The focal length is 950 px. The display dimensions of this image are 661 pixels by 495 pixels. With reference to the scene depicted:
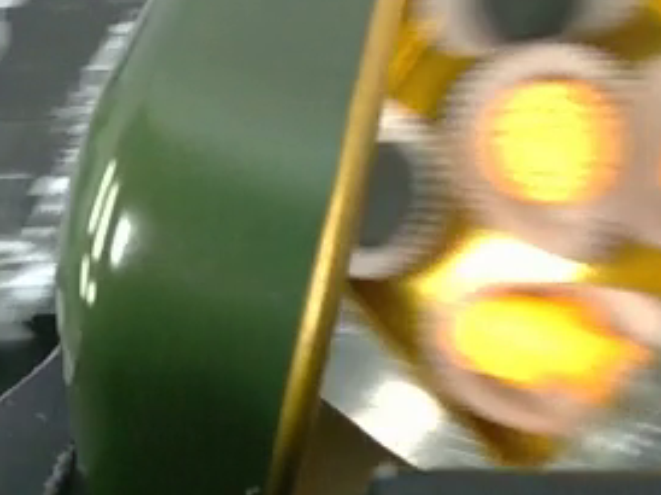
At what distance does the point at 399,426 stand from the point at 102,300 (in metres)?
0.374

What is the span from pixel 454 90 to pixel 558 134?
47 millimetres

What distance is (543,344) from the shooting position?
36.5 centimetres

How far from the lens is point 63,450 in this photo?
0.081m

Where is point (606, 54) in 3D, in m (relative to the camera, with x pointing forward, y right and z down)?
(0.365, 0.100, -0.072)

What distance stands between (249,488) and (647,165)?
1.050 feet

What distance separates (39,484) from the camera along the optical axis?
0.072 meters

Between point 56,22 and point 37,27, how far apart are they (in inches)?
0.74

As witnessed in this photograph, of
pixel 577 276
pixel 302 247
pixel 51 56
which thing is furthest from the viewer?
pixel 51 56

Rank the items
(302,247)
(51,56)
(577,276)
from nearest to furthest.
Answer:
(302,247), (577,276), (51,56)

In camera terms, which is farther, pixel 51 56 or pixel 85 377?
pixel 51 56

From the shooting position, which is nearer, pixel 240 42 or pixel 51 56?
pixel 240 42

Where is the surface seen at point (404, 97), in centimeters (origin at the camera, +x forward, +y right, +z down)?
(40.7, 3.0, -6.3)

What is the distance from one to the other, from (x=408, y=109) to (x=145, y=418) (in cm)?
35.7

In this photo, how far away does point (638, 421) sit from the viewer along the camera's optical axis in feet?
1.153

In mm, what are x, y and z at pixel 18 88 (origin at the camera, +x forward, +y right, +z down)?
(577, -199, -101)

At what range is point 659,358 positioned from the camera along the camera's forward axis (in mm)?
352

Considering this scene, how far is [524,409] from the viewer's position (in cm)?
36.4

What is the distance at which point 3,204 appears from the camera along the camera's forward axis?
576mm

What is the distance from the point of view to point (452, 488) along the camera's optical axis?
3.5cm

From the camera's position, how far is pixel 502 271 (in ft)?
1.231

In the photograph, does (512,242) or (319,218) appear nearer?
(319,218)

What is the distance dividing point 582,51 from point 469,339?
11.7cm
